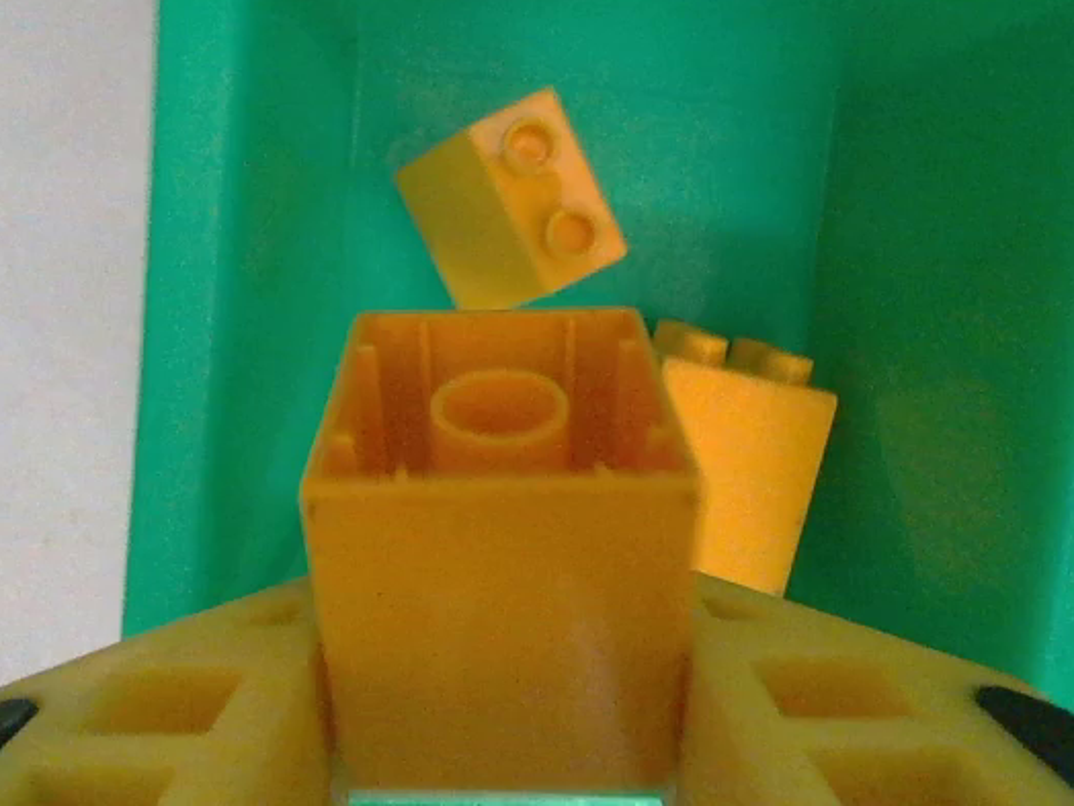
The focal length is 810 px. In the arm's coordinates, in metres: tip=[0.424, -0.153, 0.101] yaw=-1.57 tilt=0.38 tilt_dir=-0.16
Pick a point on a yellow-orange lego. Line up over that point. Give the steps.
Yellow-orange lego: at (513, 216)
Going straight down, the gripper lands at: (502, 612)
Offset right in the picture ≈ 0.005 m
Offset up in the picture ≈ 0.047 m
Picture right, in the arm's axes = (cos(yaw), sin(yaw)) = (cos(-1.57), sin(-1.57)) = (0.001, -1.000)
Picture up, in the arm's axes = (-sin(yaw), cos(yaw)) = (1.000, 0.001)
Move = offset right * picture right + offset up * picture up = 0.005 * (0.001, -1.000) + 0.047 * (1.000, 0.001) = (0.047, -0.005) m
Target = tip + move = (0.424, -0.153) + (0.047, -0.005) = (0.471, -0.158) m
Distance to move = sqrt(0.047^2 + (-0.005)^2) = 0.047 m
Lined up before the move (within 0.02 m)? 0.047 >= 0.02, so no
